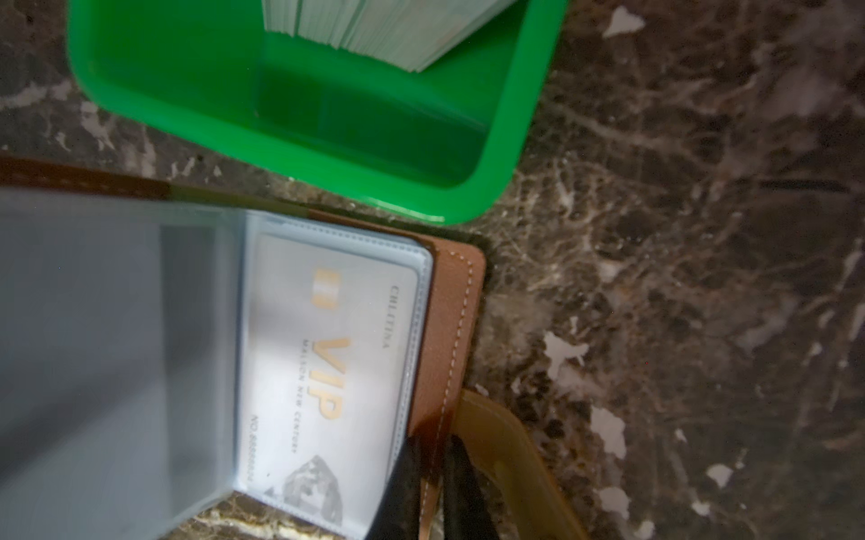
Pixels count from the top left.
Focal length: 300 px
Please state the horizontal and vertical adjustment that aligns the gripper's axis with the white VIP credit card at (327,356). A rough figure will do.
Left 0.03 metres, up 0.03 metres.
